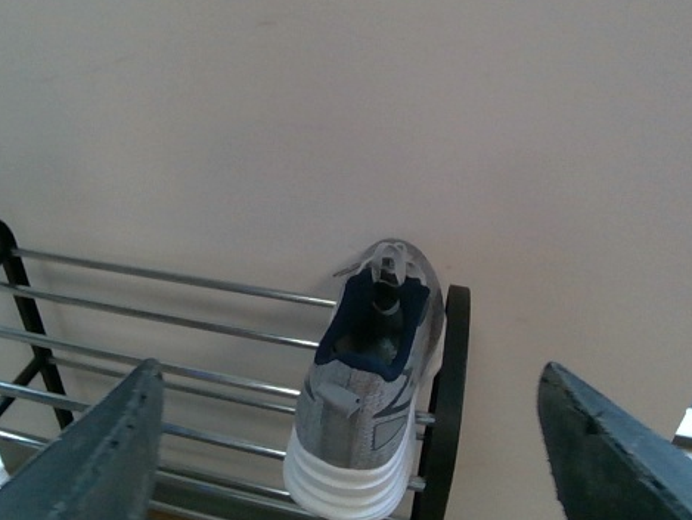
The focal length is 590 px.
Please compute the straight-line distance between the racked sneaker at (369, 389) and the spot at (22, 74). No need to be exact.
approx. 45 cm
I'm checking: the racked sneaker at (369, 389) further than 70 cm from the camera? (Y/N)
N
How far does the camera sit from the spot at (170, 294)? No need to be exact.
approx. 63 cm
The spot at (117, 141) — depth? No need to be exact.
approx. 55 cm
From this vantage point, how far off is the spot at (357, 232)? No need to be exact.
approx. 55 cm
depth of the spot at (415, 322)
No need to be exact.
approx. 40 cm
